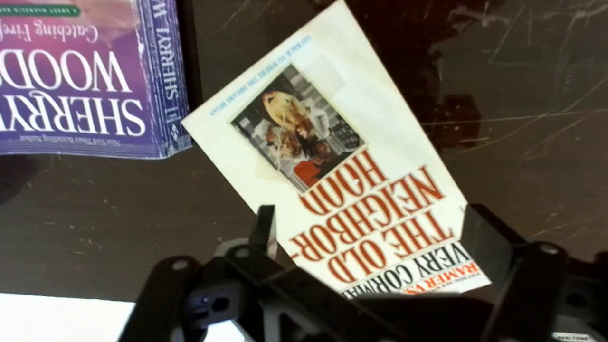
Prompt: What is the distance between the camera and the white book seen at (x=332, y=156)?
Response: The white book seen at (x=332, y=156) appears at a camera distance of 18.8 centimetres.

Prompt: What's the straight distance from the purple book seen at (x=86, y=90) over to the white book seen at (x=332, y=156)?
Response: The estimated distance from the white book seen at (x=332, y=156) to the purple book seen at (x=86, y=90) is 13.5 centimetres.

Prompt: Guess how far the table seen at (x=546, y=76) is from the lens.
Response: The distance from the camera to the table seen at (x=546, y=76) comes out to 17.3 centimetres.

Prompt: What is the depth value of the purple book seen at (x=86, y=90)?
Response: Seen from the camera, the purple book seen at (x=86, y=90) lies at a depth of 18.4 centimetres.

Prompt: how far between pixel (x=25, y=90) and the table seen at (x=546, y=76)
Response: The distance separating pixel (x=25, y=90) and the table seen at (x=546, y=76) is roughly 27.0 centimetres.

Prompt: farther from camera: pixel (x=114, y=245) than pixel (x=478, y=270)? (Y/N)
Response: Y

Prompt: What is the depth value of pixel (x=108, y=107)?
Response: The depth of pixel (x=108, y=107) is 18.6 centimetres.

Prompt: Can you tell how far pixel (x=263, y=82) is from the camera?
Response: From the viewpoint of this photo, pixel (x=263, y=82) is 17.8 centimetres away.

